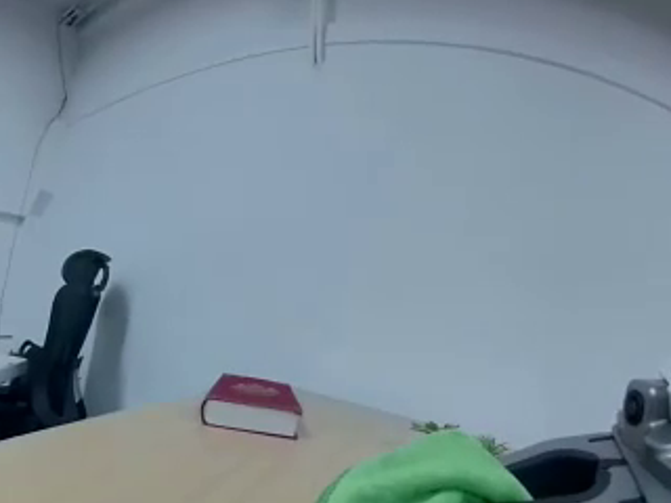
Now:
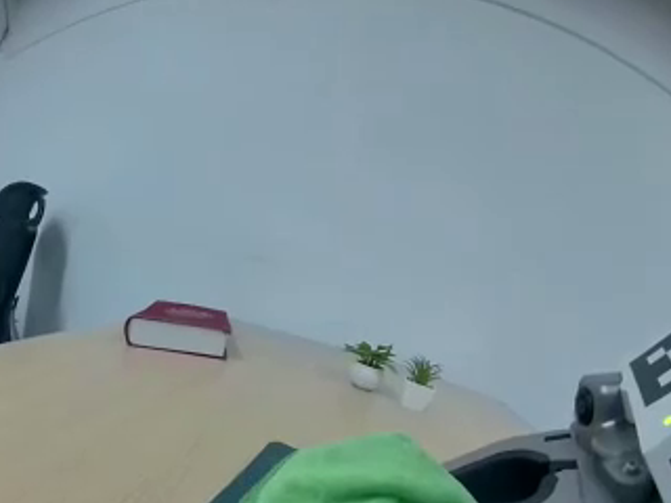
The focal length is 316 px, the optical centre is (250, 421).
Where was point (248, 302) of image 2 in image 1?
[300, 366]
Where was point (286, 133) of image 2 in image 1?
[337, 204]
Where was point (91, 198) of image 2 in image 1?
[152, 265]
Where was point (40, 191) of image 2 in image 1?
[105, 258]
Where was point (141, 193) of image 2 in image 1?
[200, 263]
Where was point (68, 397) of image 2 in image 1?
[158, 487]
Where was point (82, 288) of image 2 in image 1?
[143, 350]
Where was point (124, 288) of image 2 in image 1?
[184, 352]
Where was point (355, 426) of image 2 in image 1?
out of view
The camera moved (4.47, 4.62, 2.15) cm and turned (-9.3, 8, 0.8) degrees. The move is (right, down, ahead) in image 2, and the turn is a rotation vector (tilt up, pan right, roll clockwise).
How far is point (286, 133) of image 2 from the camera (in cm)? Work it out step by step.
Match in image 1: (337, 204)
Lens distortion: too large to triangulate
Depth by eye ~ 81.0 cm
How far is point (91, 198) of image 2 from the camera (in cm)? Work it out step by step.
Match in image 1: (152, 265)
Lens distortion: too large to triangulate
Depth by eye ~ 109.7 cm
